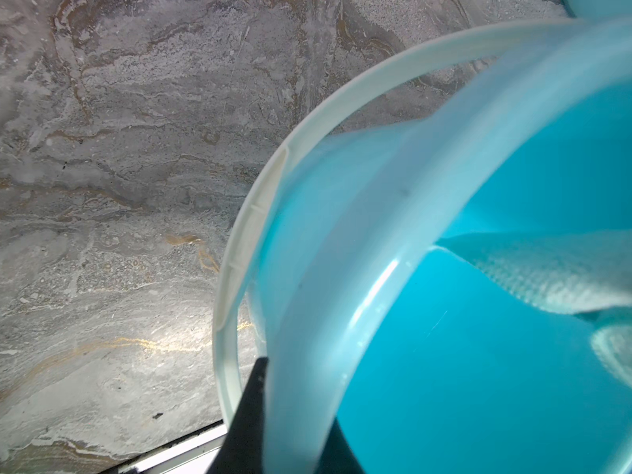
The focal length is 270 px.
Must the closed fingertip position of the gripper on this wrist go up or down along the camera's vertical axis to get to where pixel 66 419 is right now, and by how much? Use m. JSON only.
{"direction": "down", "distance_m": 0.087}

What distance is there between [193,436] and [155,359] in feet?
0.241

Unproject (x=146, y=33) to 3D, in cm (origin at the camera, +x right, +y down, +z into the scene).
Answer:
(-13.6, -15.3, 19.4)

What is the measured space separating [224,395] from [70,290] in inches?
5.99

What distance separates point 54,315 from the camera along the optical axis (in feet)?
0.602

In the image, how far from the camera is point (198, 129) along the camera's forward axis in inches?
8.48

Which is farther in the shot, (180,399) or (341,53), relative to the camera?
(341,53)

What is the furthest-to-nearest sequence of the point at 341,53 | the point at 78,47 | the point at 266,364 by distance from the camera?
the point at 341,53
the point at 78,47
the point at 266,364

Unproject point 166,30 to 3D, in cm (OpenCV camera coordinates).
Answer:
(-12.3, -15.9, 20.0)

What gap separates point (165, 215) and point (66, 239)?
2.84 inches

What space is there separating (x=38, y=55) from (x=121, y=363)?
0.227 metres

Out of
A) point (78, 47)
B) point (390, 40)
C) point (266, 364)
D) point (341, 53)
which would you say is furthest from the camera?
point (390, 40)

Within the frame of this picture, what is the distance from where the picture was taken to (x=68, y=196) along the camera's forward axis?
18.1cm

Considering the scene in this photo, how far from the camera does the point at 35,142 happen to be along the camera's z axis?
170 mm

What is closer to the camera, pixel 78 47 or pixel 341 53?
pixel 78 47

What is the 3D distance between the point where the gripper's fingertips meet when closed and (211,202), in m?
0.169

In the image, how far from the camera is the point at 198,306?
22.4 cm

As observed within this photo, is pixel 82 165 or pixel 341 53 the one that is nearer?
pixel 82 165

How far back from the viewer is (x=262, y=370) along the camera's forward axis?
0.073 metres

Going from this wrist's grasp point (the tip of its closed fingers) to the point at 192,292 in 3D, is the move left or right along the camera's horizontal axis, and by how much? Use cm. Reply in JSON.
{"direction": "left", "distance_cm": 9.8}

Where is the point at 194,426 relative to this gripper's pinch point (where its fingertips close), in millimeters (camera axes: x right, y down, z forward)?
(-97, 109, 132)

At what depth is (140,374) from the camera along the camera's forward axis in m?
0.209

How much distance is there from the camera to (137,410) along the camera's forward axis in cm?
21.0

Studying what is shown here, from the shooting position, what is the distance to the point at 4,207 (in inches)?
6.54

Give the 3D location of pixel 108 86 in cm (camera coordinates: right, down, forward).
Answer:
(-16.1, -11.0, 18.6)

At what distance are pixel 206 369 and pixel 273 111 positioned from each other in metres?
0.227

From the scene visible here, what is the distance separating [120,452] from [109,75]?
11.20 inches
